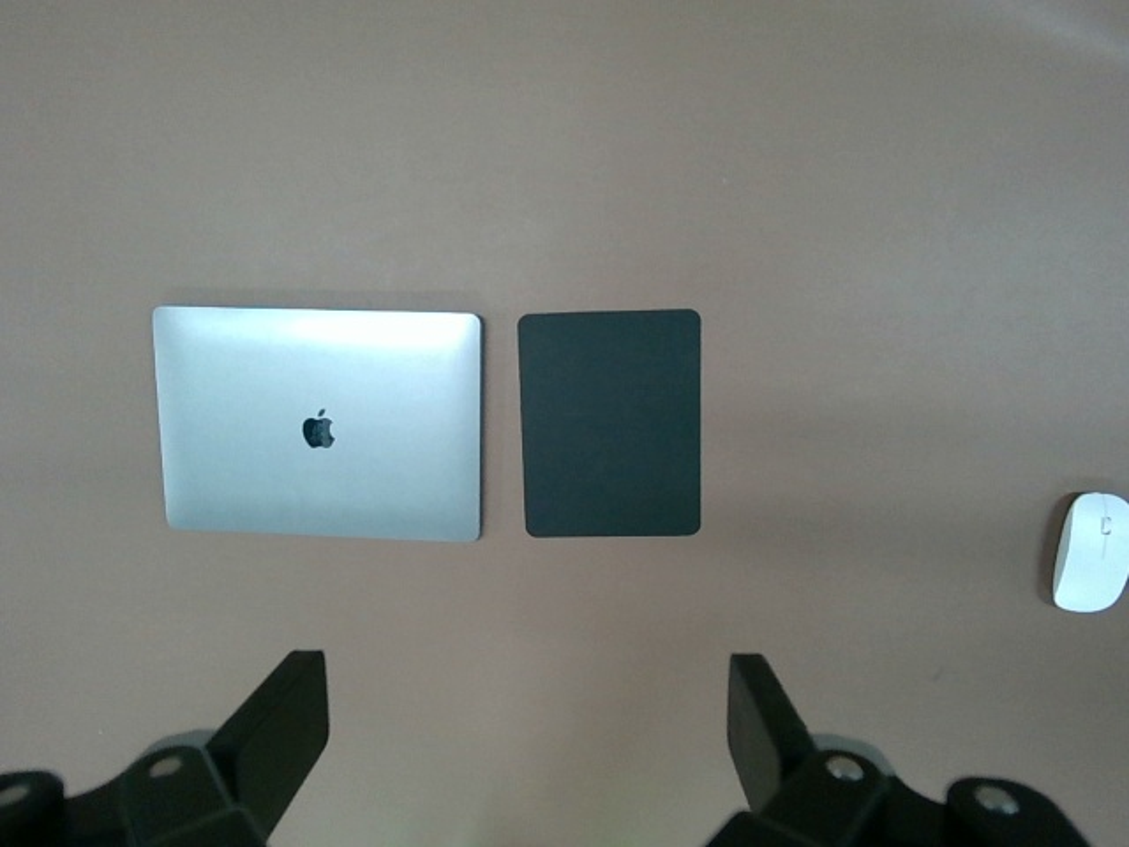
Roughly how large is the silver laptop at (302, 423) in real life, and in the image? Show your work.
Physical span: about 30.6 cm
Endpoints: (158, 420), (479, 427)
Apparent span = sqrt((479 - 158)^2 + (427 - 420)^2) = 321 px
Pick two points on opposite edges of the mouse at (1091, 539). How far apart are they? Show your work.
Physical span: about 11.1 cm
Endpoints: (1091, 493), (1091, 611)
Apparent span = 611 - 493 = 118 px
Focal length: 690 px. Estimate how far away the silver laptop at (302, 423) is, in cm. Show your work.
Depth = focal length * physical span / apparent span = 690 * 30.6 / 321 = 65.8 cm
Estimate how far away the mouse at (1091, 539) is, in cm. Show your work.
Depth = focal length * physical span / apparent span = 690 * 11.1 / 118 = 64.9 cm
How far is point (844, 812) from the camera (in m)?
0.095
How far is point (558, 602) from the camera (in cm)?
65.8
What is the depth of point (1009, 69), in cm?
57.6
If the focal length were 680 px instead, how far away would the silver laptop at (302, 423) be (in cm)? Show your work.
Depth = focal length * physical span / apparent span = 680 * 30.6 / 321 = 64.8 cm
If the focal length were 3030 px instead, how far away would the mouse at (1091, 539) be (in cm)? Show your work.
Depth = focal length * physical span / apparent span = 3030 * 11.1 / 118 = 285.0 cm
